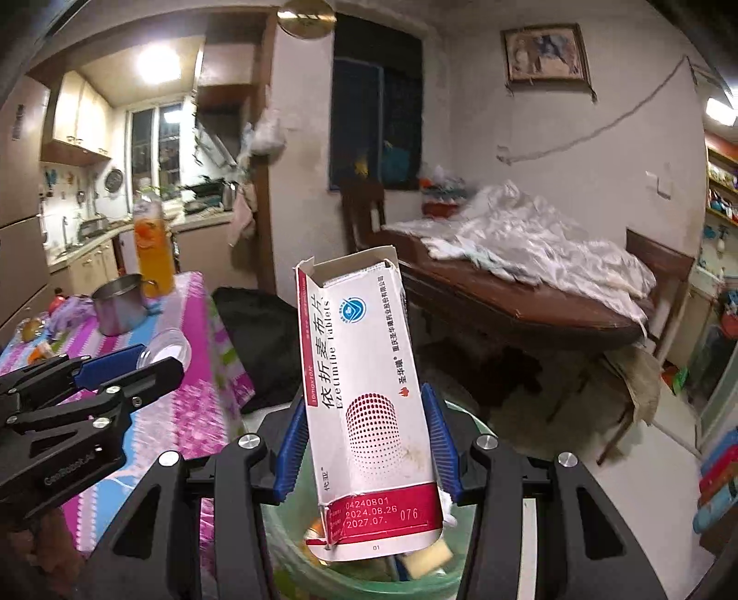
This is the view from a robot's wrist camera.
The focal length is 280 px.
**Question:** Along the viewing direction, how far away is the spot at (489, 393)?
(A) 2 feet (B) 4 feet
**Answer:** (B) 4 feet

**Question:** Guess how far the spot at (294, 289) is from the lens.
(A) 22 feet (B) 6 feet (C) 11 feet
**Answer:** (B) 6 feet

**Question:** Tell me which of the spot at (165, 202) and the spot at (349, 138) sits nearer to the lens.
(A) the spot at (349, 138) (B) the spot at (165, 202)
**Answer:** (A) the spot at (349, 138)

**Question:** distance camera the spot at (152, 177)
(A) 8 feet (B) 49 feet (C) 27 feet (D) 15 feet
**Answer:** (A) 8 feet

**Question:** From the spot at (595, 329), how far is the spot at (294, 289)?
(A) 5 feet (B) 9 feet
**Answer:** (A) 5 feet

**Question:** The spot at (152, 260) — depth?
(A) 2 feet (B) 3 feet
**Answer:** (A) 2 feet

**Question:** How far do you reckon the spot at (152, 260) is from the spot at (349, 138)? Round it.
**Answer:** 5 feet

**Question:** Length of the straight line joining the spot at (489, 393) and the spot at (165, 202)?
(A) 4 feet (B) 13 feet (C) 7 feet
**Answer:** (B) 13 feet

